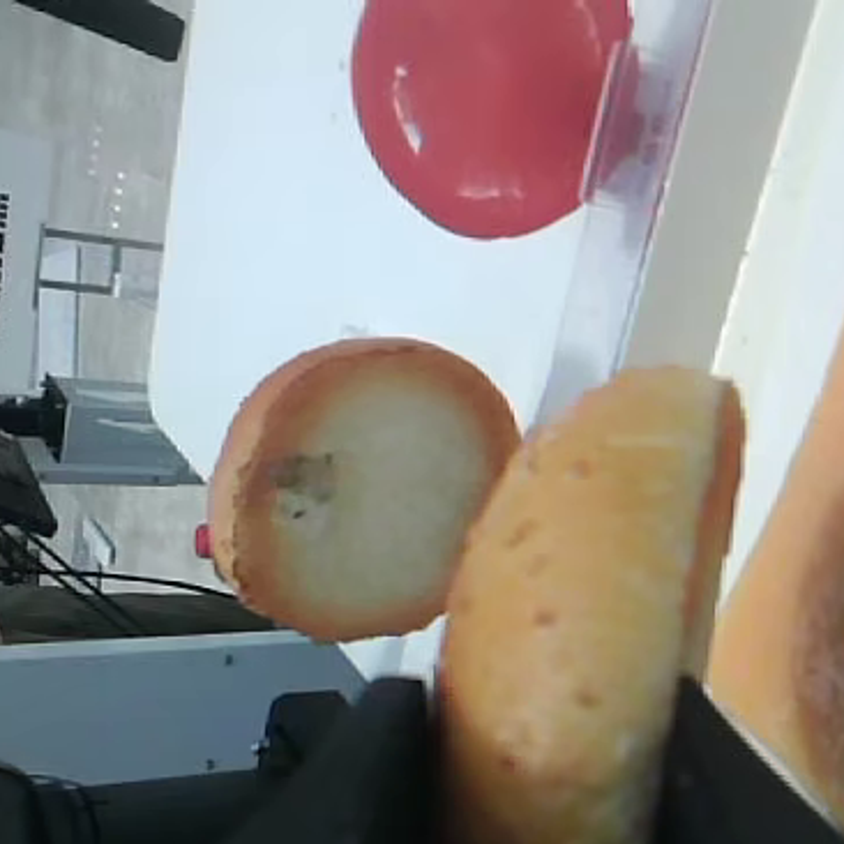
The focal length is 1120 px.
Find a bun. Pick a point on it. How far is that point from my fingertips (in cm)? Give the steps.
Where the fingertips would meet: at (530, 748), depth ~ 12.2 cm
Bun: at (367, 450), depth ~ 31.6 cm
Ahead = object depth - fingertip depth = 31.6 - 12.2 = 19.4 cm
Right of the fingertips ~ -4.7 cm
Down from the fingertips ~ -4.4 cm
Total distance = sqrt(ahead**2 + right**2 + down**2) = sqrt(19.4**2 + (-4.7)**2 + (-4.4)**2) = 20.4 cm
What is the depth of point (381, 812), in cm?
9.1
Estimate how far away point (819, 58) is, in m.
0.27
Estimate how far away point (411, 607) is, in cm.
34.1
